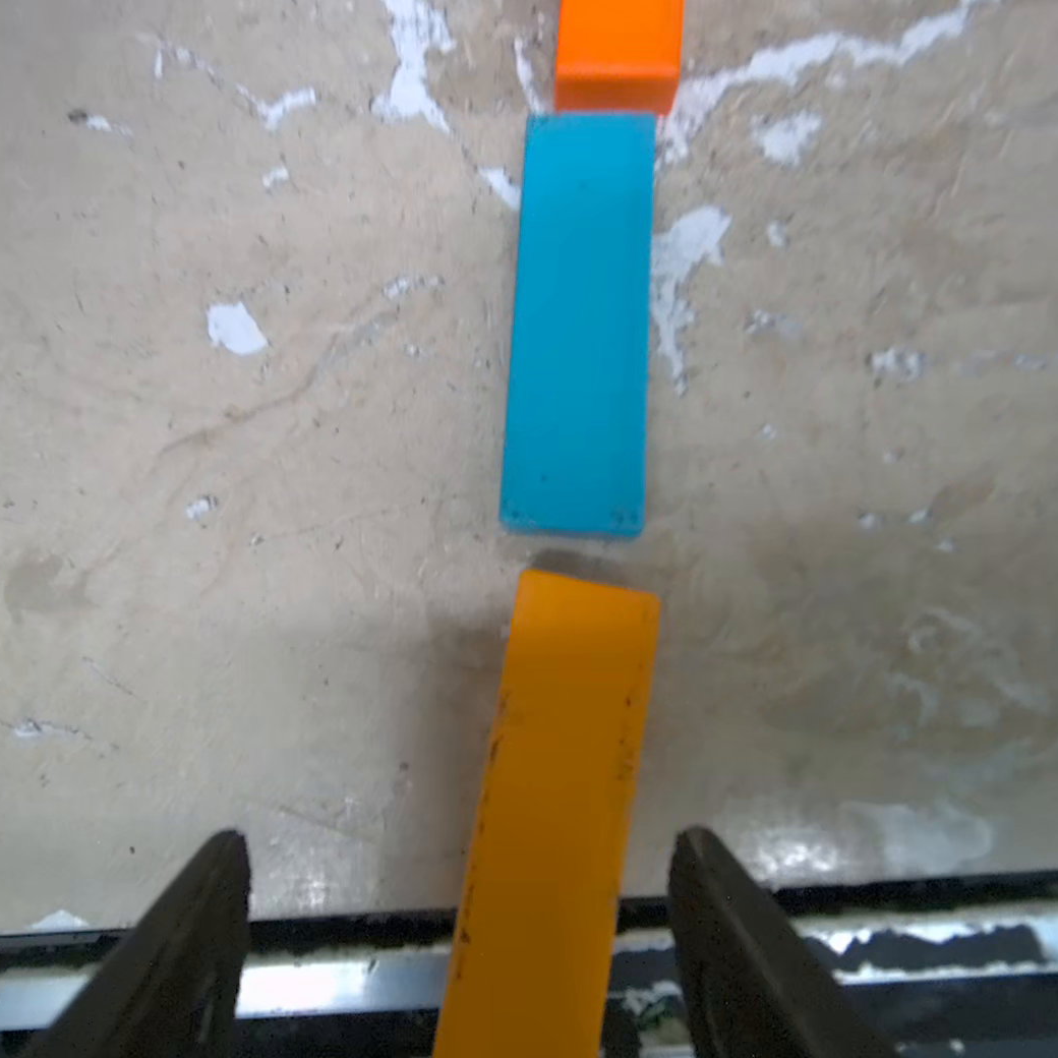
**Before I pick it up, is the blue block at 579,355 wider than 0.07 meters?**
Nope.

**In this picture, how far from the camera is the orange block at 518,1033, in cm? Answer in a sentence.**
The distance from the camera to the orange block at 518,1033 is 12.2 centimeters.

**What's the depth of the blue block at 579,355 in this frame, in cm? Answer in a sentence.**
Measured from the camera, the blue block at 579,355 is 14.6 centimeters away.

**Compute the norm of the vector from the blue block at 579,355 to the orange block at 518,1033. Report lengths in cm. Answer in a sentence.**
The real-world distance between the blue block at 579,355 and the orange block at 518,1033 is approximately 12.0 centimeters.

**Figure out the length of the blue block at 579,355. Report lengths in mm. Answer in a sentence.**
Lengthwise, the blue block at 579,355 comes in at around 90 millimeters.

